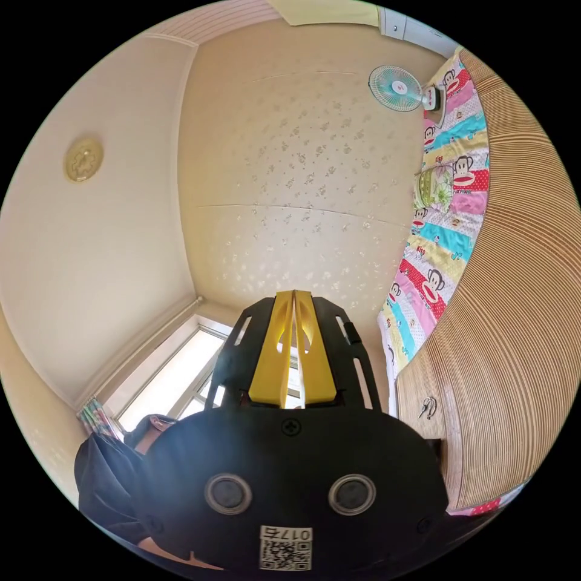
### How far is point (311, 286) from me, looking through this camera?
Options: 27 feet | 13 feet | 58 feet | 6 feet
6 feet

### Guess how far point (317, 252) is from the lens.
Options: 21 feet | 5 feet | 11 feet | 43 feet
5 feet

### What is the distance between the camera and point (423, 254)?
Options: 3 feet | 6 feet
3 feet

### Between point (149, 347) and point (311, 286), how far is it?
Options: 8 feet | 6 feet
8 feet

